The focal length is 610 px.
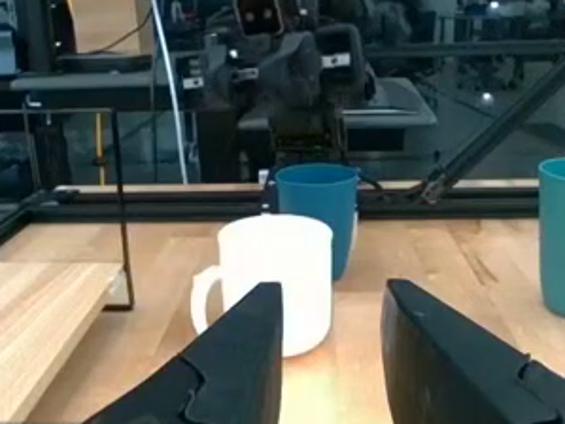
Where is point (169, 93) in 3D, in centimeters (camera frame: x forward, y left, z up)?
(117.8, 21.9, 22.8)

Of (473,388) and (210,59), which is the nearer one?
(473,388)

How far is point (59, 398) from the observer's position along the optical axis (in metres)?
0.432

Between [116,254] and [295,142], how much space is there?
244mm

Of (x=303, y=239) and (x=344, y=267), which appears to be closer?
(x=303, y=239)

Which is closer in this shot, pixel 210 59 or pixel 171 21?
pixel 210 59

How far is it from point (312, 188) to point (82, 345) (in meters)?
0.240

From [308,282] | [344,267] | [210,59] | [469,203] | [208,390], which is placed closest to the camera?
[208,390]

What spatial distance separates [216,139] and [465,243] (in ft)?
1.874

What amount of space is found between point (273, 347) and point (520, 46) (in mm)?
3519

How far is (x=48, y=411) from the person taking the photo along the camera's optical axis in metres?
0.418

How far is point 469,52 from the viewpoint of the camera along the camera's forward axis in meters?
3.242

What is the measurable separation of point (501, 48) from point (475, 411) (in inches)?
137.16

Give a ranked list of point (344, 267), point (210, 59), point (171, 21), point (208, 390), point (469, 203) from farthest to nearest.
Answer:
point (171, 21) → point (469, 203) → point (344, 267) → point (210, 59) → point (208, 390)

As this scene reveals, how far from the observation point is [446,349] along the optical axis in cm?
7.9

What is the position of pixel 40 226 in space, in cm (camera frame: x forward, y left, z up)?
(80.7, 32.1, -1.9)

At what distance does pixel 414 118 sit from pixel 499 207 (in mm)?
411

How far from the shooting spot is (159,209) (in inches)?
32.88

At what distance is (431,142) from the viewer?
1.175m

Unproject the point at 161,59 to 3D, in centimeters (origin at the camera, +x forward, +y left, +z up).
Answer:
(115.0, 22.9, 28.7)

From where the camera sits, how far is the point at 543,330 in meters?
0.508

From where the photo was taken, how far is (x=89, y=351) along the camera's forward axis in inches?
19.51

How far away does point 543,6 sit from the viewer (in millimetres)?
3191
